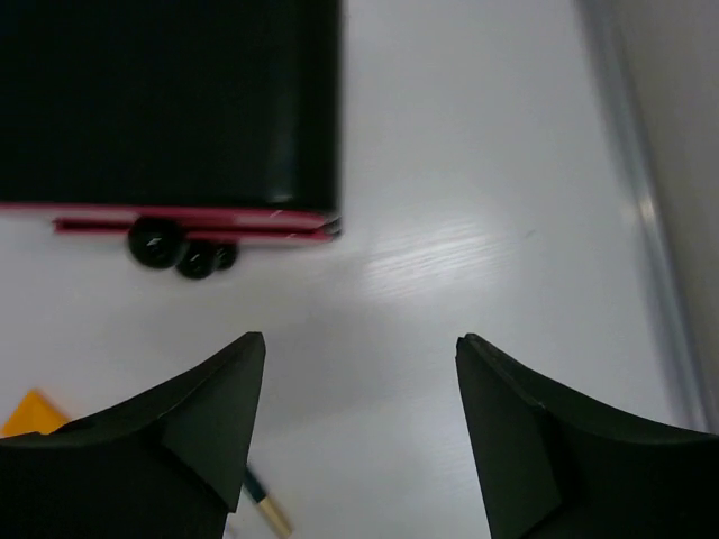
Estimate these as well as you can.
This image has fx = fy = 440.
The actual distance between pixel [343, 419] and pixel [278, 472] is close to 74 millimetres.
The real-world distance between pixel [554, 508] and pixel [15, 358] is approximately 454 millimetres.
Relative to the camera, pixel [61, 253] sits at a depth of 381 millimetres.
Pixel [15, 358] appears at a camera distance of 377 millimetres.
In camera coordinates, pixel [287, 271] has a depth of 392 millimetres.
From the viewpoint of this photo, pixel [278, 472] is 388 millimetres away.
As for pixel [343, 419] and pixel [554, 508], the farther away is pixel [343, 419].
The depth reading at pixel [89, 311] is 381 millimetres.
